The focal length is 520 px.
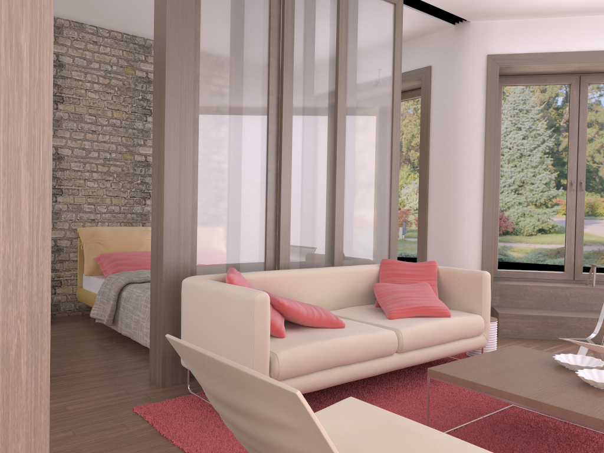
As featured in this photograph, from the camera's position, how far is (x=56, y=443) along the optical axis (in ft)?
8.52

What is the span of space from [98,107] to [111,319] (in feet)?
8.54

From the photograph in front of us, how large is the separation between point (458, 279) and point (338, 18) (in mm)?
2369

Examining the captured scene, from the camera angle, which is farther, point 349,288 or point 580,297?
point 580,297

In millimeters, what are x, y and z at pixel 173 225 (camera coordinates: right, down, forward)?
(-854, -10, 3466)

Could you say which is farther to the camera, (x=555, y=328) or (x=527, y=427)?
(x=555, y=328)

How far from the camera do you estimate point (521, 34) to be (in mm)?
5437

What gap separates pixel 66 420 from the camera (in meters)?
2.88

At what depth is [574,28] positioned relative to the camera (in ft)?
17.5

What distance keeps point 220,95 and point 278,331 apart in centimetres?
179

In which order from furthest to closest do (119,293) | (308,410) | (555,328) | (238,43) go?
(555,328) → (119,293) → (238,43) → (308,410)

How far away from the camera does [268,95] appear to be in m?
4.06

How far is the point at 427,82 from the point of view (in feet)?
19.5

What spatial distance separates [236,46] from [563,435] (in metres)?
3.27

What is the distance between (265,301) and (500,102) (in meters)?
4.30

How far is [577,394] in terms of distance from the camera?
2.32m

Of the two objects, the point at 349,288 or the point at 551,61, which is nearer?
the point at 349,288

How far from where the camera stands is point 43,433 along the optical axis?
0.51 metres

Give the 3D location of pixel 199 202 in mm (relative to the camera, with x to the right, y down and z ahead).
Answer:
(-731, -170, 3716)

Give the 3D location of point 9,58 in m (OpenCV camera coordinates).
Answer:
(-0.27, -0.15, 0.48)

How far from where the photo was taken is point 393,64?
4.82 metres

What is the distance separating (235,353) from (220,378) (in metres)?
1.42

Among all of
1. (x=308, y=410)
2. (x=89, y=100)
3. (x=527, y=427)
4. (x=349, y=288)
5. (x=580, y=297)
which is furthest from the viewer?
(x=89, y=100)
